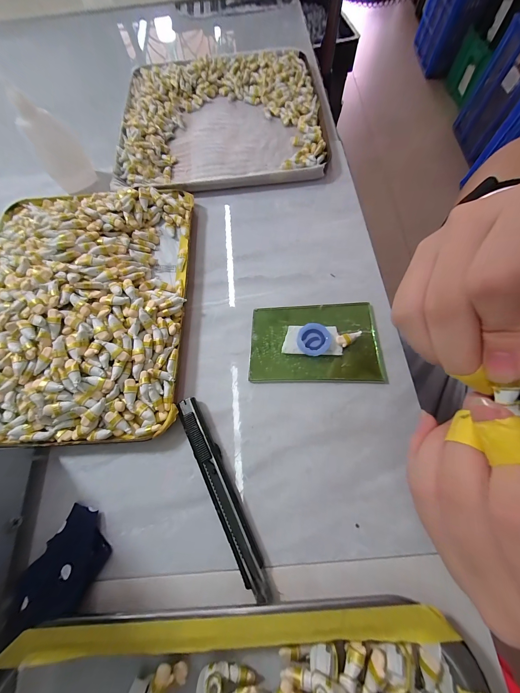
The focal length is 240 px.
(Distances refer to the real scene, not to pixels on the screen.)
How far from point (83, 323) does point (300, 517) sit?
8.31 inches

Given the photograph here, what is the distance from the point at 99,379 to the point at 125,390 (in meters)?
0.02

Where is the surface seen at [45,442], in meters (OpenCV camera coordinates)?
(-0.156, 0.069, 0.176)

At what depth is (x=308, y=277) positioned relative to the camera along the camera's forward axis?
228mm

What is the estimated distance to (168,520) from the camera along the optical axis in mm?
167

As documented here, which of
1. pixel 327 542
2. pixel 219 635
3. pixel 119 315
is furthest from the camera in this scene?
pixel 119 315

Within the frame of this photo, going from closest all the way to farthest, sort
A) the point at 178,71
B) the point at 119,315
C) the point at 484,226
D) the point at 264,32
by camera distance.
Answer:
the point at 484,226
the point at 119,315
the point at 178,71
the point at 264,32

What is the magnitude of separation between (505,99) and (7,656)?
1.97m

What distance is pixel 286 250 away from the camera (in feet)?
0.79

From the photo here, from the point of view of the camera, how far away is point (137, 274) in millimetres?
216

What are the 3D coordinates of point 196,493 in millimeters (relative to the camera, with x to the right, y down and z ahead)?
(-45, 104, 171)

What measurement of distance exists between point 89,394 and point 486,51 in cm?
214.2

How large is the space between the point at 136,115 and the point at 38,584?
0.45 metres

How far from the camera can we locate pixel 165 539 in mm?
163

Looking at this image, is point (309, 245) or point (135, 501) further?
point (309, 245)

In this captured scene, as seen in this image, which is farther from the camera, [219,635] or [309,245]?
[309,245]

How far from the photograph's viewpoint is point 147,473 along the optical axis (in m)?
0.18

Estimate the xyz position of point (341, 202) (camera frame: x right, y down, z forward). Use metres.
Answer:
(0.086, -0.152, 0.254)

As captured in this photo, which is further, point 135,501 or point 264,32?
point 264,32

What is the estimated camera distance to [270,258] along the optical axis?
9.37 inches

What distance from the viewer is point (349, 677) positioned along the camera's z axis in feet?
0.41

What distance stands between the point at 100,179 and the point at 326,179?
0.862 ft

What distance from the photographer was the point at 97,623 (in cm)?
13.5
